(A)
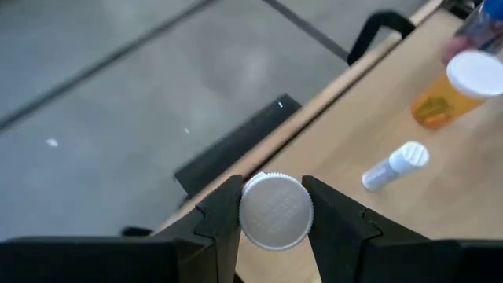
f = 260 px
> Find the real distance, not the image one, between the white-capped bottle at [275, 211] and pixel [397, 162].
The white-capped bottle at [275, 211] and pixel [397, 162] are 0.133 meters apart.
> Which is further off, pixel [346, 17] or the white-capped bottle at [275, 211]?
Comparing how far pixel [346, 17] and the white-capped bottle at [275, 211] are from the camera, the farther is pixel [346, 17].
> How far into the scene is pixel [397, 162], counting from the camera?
From where the picture was taken, pixel [397, 162] is about 0.179 meters away.
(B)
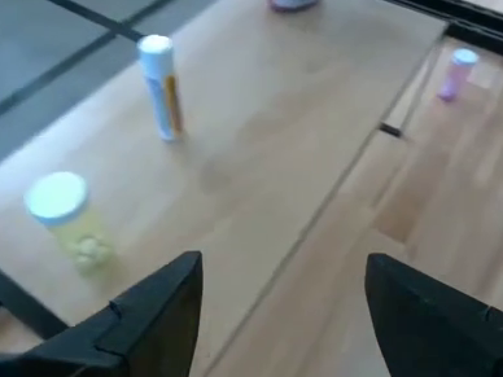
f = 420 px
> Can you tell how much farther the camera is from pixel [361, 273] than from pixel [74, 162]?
With pixel [74, 162] set to zero depth, pixel [361, 273] sits at 0.112 meters.
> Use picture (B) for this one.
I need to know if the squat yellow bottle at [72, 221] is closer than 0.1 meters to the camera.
no
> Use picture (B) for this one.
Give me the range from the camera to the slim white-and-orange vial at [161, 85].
Relative to the camera, the slim white-and-orange vial at [161, 85] sits at a depth of 0.258 meters.
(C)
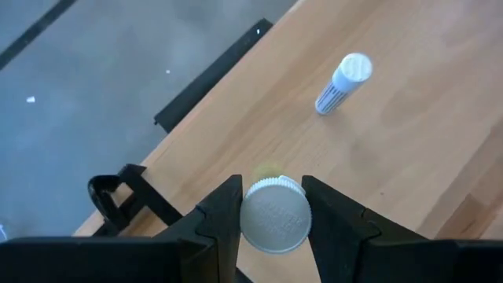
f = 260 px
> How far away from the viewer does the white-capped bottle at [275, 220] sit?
Measured from the camera, the white-capped bottle at [275, 220] is 0.089 meters away.
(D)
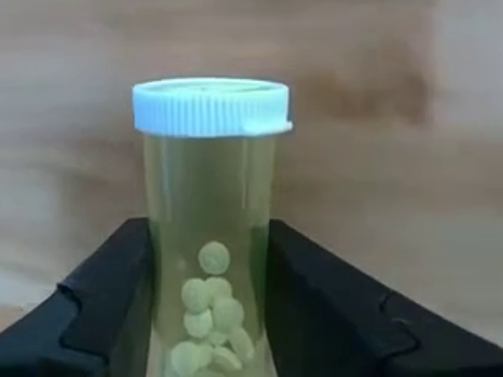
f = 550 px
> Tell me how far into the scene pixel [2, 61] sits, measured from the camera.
Relative to the camera, pixel [2, 61] sits at a depth of 0.112 meters.
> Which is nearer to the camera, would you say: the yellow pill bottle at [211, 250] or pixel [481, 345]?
Between the yellow pill bottle at [211, 250] and pixel [481, 345], the one that comes first in depth is pixel [481, 345].
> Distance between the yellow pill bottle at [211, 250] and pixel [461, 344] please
A string stretched from the yellow pill bottle at [211, 250] to pixel [461, 344] would measure 0.040 meters.
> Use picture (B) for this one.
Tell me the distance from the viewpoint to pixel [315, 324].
The picture puts pixel [315, 324] at a depth of 0.369 meters.
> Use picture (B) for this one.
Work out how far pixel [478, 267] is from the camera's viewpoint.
The picture puts pixel [478, 267] at a depth of 0.403 meters.
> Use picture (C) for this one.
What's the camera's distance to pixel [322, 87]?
In camera coordinates, pixel [322, 87] has a depth of 0.220 meters.
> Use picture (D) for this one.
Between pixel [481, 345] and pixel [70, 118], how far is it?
As the crow flies, pixel [70, 118] to pixel [481, 345] is 0.087 meters.
